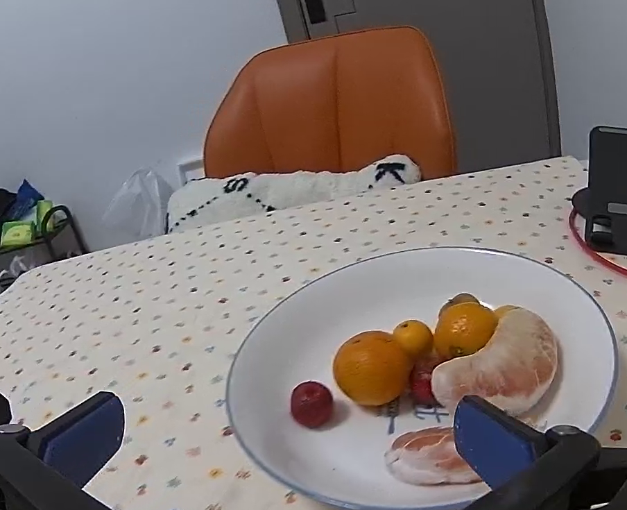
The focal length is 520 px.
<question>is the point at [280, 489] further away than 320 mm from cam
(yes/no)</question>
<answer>no</answer>
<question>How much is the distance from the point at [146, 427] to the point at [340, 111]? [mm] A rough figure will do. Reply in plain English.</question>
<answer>The 3D distance between the point at [146, 427] and the point at [340, 111] comes to 683 mm.</answer>
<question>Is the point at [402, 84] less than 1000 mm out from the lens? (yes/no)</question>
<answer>yes</answer>
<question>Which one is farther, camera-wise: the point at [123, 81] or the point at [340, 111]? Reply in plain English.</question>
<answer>As for the point at [123, 81] and the point at [340, 111], the farther away is the point at [123, 81].</answer>
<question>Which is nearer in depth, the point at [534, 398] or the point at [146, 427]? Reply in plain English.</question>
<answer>Looking at the point at [534, 398] and the point at [146, 427], the camera sits closer to the point at [534, 398].</answer>
